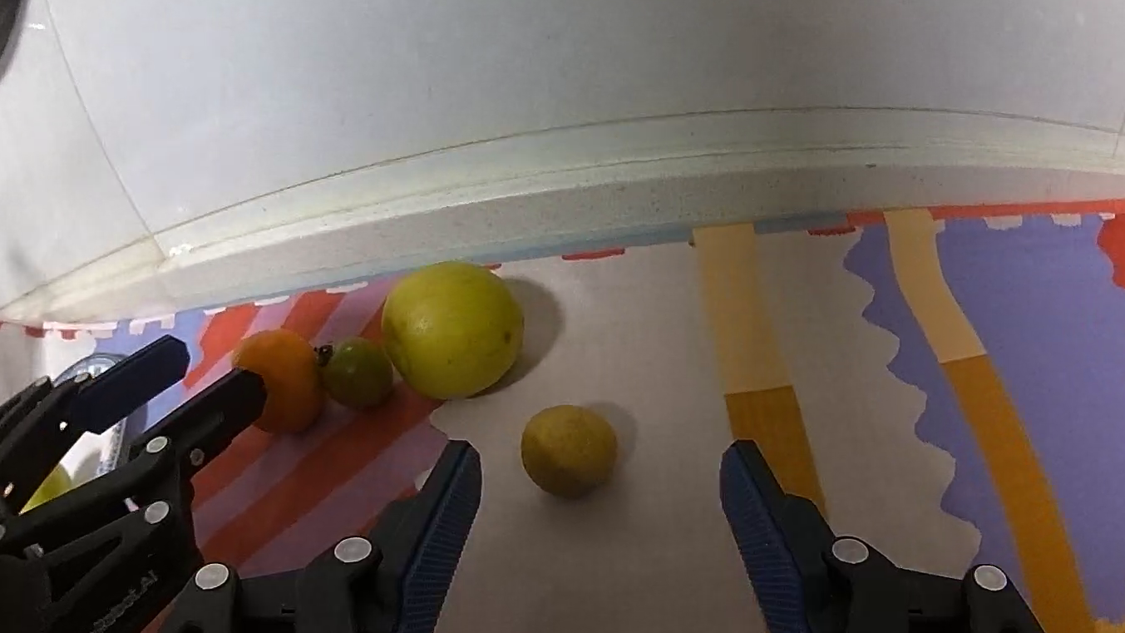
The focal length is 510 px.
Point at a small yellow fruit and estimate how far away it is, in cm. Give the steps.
Position in the image: (568, 450)
Opposite edges: (520, 452), (619, 452)
Apparent size = 619 - 520 = 99 px
Actual size ~ 2.9 cm
Depth = focal length * actual size / apparent size = 510 * 2.9 / 99 = 14.9 cm
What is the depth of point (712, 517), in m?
0.140
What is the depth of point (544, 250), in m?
0.216
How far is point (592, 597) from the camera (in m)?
0.128
